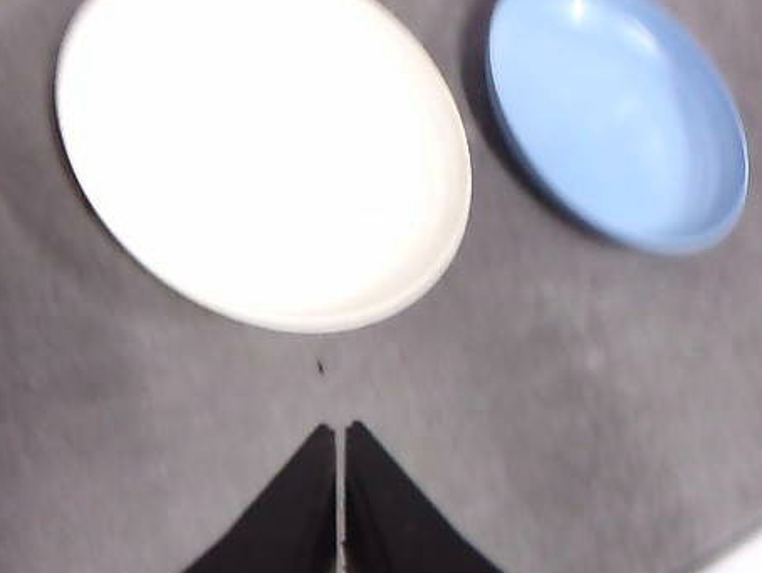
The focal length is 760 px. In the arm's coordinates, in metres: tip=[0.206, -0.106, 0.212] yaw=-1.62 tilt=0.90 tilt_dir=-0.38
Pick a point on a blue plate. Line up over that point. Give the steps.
Blue plate: pixel (615, 106)
Spot straight below the gripper: (148, 571)
Error right in the image ≈ 0.266 m
Error up in the image ≈ 0.287 m
Image right, in the arm's axes = (cos(yaw), sin(yaw)) = (cos(-1.62), sin(-1.62)) = (-0.049, -0.999)
Image up, in the arm's axes = (-sin(yaw), cos(yaw)) = (0.999, -0.049)
Move = error right · image right + error up · image up = 0.266 · (-0.049, -0.999) + 0.287 · (0.999, -0.049) = (0.274, -0.280) m
New position = tip + move = (0.206, -0.106) + (0.274, -0.280) = (0.480, -0.386) m
Length of the move = √(0.274² + (-0.280)²) = 0.392 m
Lined up before the move (within 0.02 m)? 0.392 ≥ 0.02, so no
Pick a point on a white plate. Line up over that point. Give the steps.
White plate: pixel (264, 131)
Spot straight below the gripper: (148, 571)
Error right in the image ≈ 0.032 m
Error up in the image ≈ 0.202 m
Image right, in the arm's axes = (cos(yaw), sin(yaw)) = (cos(-1.62), sin(-1.62)) = (-0.049, -0.999)
Image up, in the arm's axes = (-sin(yaw), cos(yaw)) = (0.999, -0.049)
Move = error right · image right + error up · image up = 0.032 · (-0.049, -0.999) + 0.202 · (0.999, -0.049) = (0.200, -0.042) m
New position = tip + move = (0.206, -0.106) + (0.200, -0.042) = (0.406, -0.148) m
Length of the move = √(0.200² + (-0.042)²) = 0.204 m
Lined up before the move (within 0.02 m)? 0.204 ≥ 0.02, so no
